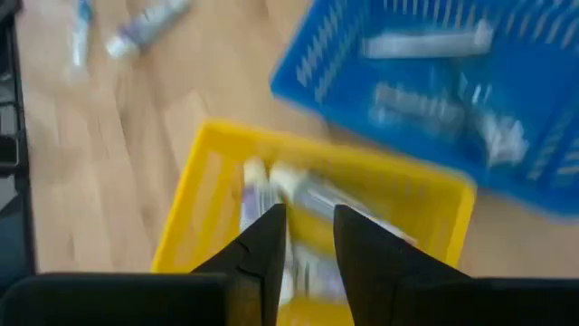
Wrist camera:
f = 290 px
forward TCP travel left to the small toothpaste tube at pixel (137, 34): 0.236 meters.
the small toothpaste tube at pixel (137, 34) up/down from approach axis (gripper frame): Up 0.076 meters.
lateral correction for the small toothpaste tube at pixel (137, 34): Left 0.166 meters.
